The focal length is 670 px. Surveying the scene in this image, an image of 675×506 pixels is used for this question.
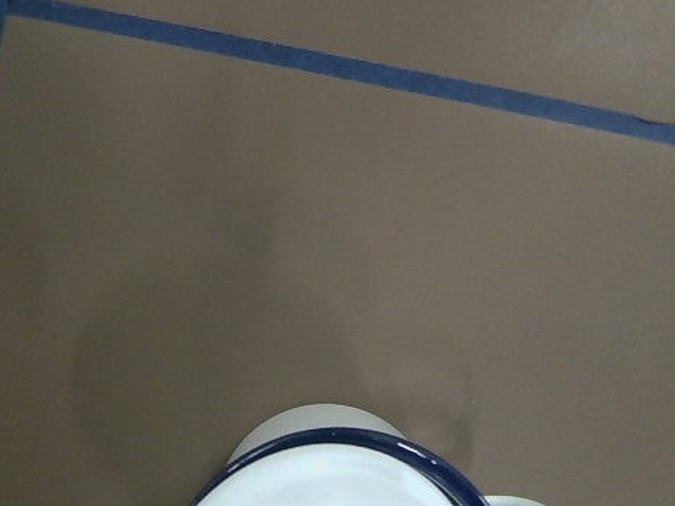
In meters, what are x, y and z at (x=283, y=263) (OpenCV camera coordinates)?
(-0.024, 0.005, 0.303)

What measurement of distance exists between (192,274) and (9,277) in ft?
0.27

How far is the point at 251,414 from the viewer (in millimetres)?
296

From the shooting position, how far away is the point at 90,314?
0.29m

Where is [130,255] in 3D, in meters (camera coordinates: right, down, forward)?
(-0.093, 0.001, 0.298)

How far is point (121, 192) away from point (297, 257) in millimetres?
85

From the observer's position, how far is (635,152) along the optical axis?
0.32 m

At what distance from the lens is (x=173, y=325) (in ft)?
0.97

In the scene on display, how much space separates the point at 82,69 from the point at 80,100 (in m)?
0.01

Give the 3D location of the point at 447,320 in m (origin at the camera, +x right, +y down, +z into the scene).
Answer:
(0.050, 0.031, 0.306)

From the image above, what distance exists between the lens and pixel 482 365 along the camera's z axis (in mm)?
306

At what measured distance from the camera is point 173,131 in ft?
1.00

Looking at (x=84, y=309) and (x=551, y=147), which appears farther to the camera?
(x=551, y=147)

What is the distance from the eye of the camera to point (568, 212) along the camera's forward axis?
0.31 m

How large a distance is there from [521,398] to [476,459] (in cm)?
3.4

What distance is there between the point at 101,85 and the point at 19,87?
0.123ft

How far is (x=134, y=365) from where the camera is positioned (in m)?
0.29

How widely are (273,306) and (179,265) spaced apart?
0.05 metres

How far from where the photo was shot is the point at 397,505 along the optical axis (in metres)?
0.20
